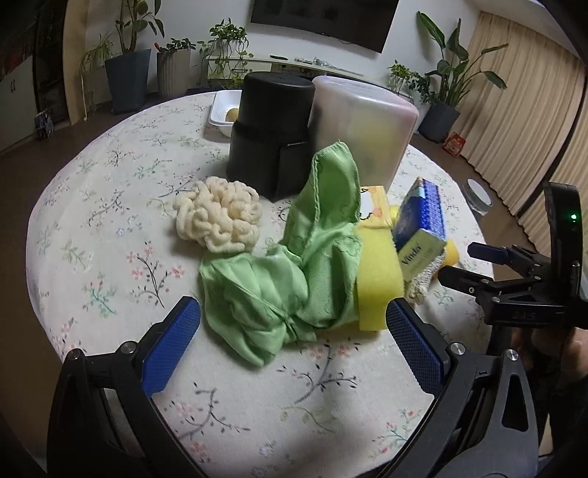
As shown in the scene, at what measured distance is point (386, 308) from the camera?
115 mm

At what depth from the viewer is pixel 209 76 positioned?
1352 mm

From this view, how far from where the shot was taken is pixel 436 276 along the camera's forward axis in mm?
201

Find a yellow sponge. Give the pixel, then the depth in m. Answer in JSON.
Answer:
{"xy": [379, 272], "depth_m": 0.115}

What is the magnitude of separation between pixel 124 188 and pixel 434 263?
1.032 ft

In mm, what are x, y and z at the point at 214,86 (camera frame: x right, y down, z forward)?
(-622, -1188, 1457)

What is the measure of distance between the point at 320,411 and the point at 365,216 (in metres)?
0.146

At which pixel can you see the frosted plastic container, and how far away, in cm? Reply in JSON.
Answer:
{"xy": [364, 125], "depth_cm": 18.0}

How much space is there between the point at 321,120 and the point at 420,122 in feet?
8.782

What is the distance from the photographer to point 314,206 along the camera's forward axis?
0.393 ft

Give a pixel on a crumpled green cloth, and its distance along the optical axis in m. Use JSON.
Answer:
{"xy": [279, 287], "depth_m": 0.112}

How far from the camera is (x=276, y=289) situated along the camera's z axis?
112 millimetres

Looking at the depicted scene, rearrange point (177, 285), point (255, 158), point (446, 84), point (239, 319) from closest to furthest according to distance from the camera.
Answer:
point (239, 319)
point (177, 285)
point (255, 158)
point (446, 84)

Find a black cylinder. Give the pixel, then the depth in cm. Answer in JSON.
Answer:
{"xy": [268, 129], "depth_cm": 18.5}

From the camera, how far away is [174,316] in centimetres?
8.8

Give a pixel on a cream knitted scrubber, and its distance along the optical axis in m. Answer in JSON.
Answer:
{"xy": [221, 217], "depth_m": 0.159}

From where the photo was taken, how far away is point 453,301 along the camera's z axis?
0.186 meters

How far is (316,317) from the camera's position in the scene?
115 millimetres

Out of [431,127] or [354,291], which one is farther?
[431,127]

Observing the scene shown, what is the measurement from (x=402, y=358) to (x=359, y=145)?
18.8 centimetres

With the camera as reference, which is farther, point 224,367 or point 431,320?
point 431,320

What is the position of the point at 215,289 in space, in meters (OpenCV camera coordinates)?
(-0.046, 0.033, 0.129)

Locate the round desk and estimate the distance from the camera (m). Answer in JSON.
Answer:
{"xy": [110, 184], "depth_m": 0.195}
